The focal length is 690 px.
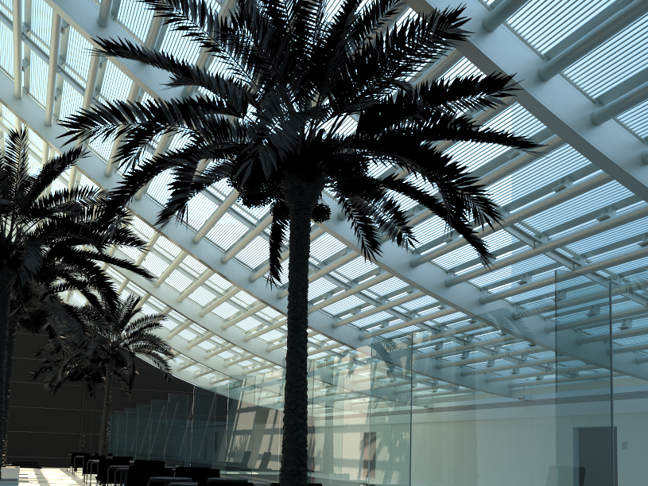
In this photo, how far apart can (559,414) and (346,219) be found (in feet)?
33.7

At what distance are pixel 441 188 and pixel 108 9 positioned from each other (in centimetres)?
857

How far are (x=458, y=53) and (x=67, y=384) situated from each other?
30.6 meters

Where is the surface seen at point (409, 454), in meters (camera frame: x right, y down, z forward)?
(0.95, 2.30, 7.34)

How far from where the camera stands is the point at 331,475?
908cm

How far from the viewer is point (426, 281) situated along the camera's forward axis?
15.3m

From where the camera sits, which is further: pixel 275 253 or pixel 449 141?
pixel 449 141

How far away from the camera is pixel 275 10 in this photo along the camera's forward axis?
790cm

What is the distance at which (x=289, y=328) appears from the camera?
778 cm

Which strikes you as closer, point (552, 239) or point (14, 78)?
point (552, 239)

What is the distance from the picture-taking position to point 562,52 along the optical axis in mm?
9069

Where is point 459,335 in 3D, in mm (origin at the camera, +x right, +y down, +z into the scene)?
(1356, 914, 6891)

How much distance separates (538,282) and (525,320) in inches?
330

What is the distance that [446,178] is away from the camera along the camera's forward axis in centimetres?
731

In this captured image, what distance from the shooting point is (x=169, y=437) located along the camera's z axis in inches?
679

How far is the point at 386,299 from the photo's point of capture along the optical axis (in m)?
18.4

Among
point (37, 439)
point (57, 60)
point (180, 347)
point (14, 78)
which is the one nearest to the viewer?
point (57, 60)

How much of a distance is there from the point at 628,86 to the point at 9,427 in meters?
32.5

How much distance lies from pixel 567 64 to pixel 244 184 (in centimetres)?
427

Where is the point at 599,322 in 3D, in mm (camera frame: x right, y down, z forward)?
(2016, 582, 5101)

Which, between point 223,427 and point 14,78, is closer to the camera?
point 223,427

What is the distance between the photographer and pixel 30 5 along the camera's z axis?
15.7 m

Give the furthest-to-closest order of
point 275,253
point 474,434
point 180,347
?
point 180,347, point 275,253, point 474,434
